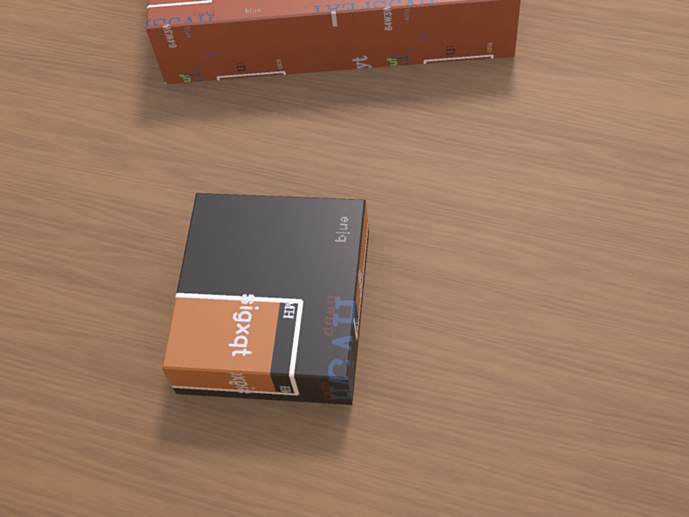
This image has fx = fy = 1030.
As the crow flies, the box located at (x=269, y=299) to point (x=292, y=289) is 0.4 inches.
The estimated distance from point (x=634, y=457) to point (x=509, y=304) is 3.1 inches.
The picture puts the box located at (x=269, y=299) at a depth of 15.9 inches.
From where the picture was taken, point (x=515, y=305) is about 16.8 inches away.
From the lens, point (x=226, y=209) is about 16.8 inches away.
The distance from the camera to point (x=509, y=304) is 16.8 inches.
